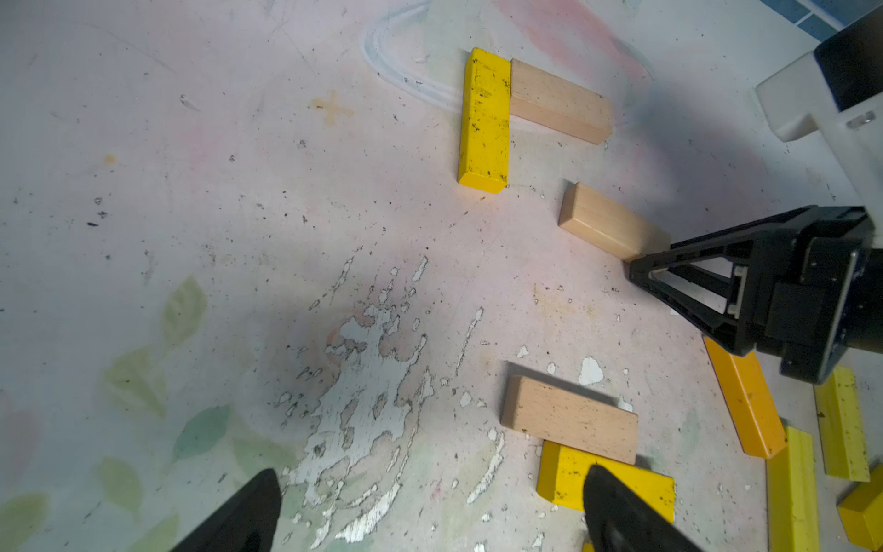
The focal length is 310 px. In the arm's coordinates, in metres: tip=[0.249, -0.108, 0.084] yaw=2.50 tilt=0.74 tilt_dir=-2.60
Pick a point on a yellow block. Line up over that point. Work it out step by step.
Yellow block: pixel (563, 473)
Spot straight below the gripper: (385, 427)
Offset right in the picture ~ 0.099 m
Offset up in the picture ~ -0.026 m
Picture right, in the arm's axes = (cos(yaw), sin(yaw)) = (cos(2.50), sin(2.50)) = (-0.801, 0.598)
Picture up, in the arm's axes = (-sin(yaw), cos(yaw)) = (-0.598, -0.801)
Move = offset right * picture right + offset up * picture up = 0.099 * (-0.801, 0.598) + (-0.026) * (-0.598, -0.801) = (-0.064, 0.080) m
New position = tip + move = (0.249, -0.108) + (-0.064, 0.080) = (0.185, -0.028) m
Distance to move = sqrt((-0.064)**2 + 0.080**2) = 0.102 m
Lined up before moving (within 0.02 m)? 0.102 >= 0.02, so no
